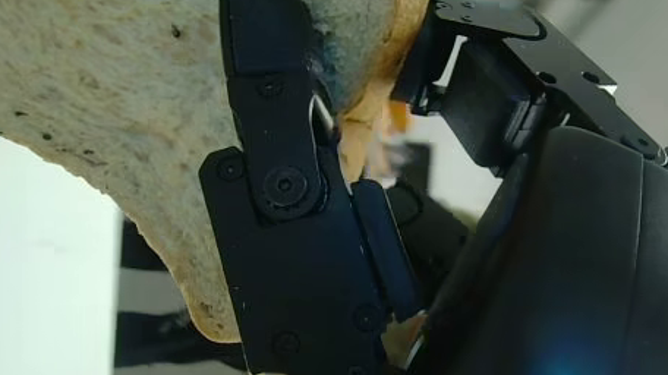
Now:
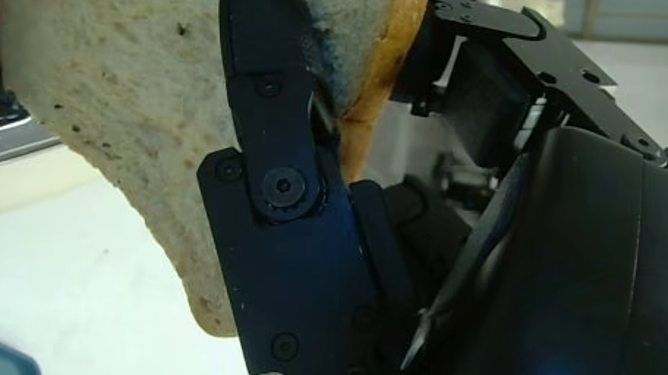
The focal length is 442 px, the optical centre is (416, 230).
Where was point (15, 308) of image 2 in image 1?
out of view
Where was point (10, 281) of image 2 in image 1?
out of view
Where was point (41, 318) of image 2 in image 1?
out of view
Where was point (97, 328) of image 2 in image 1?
out of view
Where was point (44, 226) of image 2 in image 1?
out of view
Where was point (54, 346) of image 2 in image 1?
out of view
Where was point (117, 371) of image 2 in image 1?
out of view
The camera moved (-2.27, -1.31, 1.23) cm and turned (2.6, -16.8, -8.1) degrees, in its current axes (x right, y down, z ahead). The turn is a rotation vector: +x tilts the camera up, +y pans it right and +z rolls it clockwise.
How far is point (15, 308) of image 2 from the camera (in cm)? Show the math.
In image 1: out of view, so can't triangulate
Depth ≈ 30.7 cm
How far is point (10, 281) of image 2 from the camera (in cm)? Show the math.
In image 1: out of view, so can't triangulate
Depth ≈ 30.1 cm
